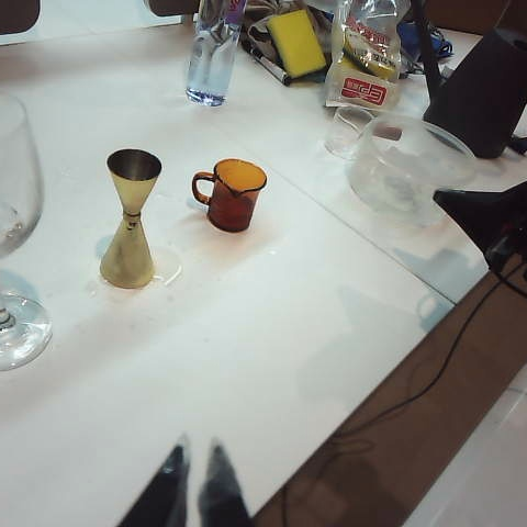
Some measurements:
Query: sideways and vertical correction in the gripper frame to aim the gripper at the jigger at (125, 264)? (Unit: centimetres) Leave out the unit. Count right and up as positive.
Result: (-10.5, -14.1)
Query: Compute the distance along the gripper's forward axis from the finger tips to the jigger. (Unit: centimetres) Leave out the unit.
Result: 33.5
